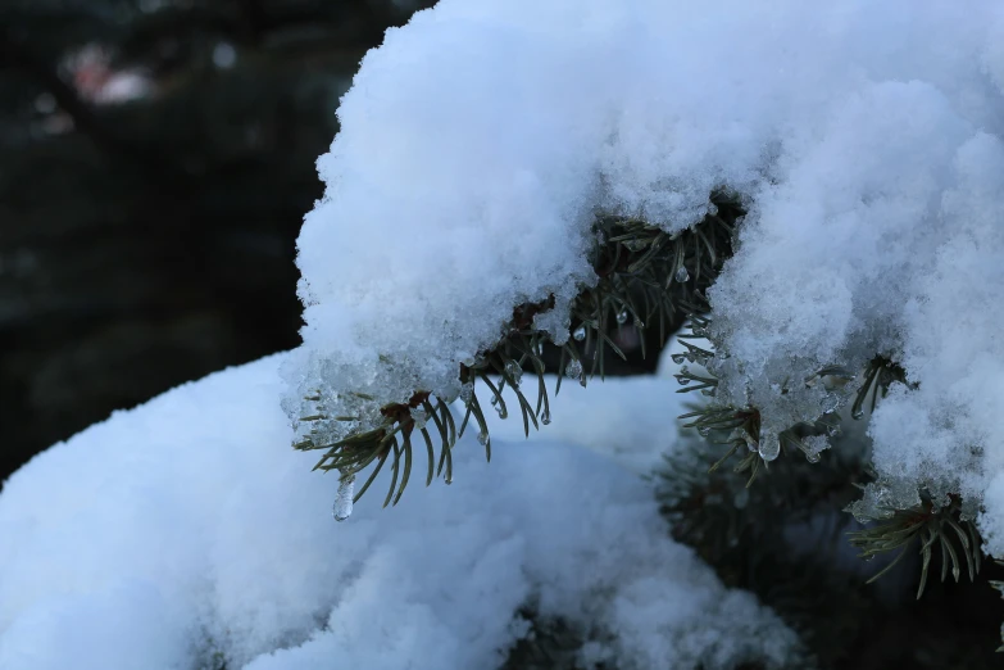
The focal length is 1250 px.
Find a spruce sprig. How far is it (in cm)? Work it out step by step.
Pixel: (598, 313)
Endpoints: (344, 479), (744, 209)
Apparent span = sqrt((744 - 344)**2 + (479 - 209)**2) = 483 px
Real span ~ 13.0 cm
Distance = focal length * real span / apparent span = 1250 * 13.0 / 483 = 33.6 cm
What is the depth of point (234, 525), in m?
0.378
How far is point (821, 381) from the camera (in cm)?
31.7
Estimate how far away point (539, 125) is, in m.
0.324
